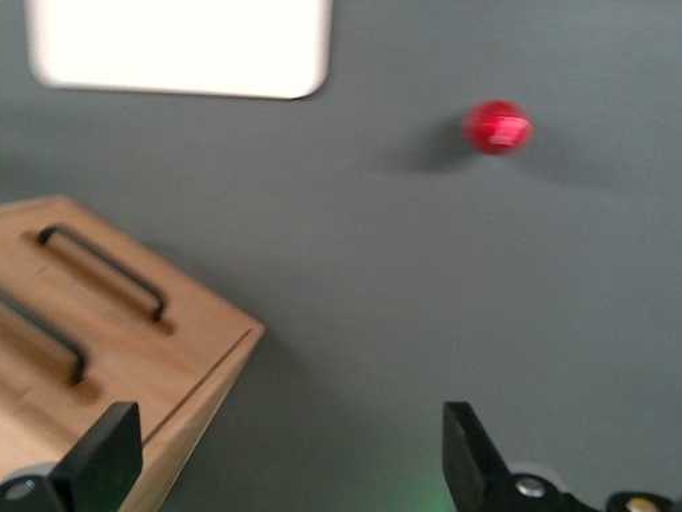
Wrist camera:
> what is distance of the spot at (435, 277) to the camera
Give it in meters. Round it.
0.65 m.
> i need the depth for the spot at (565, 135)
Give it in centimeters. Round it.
58 cm.
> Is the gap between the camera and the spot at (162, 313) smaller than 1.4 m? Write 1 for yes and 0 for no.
1
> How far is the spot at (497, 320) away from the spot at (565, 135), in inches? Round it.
9 in.
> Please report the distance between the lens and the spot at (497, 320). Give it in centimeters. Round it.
65 cm.
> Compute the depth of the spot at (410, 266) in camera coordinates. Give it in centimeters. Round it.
65 cm.
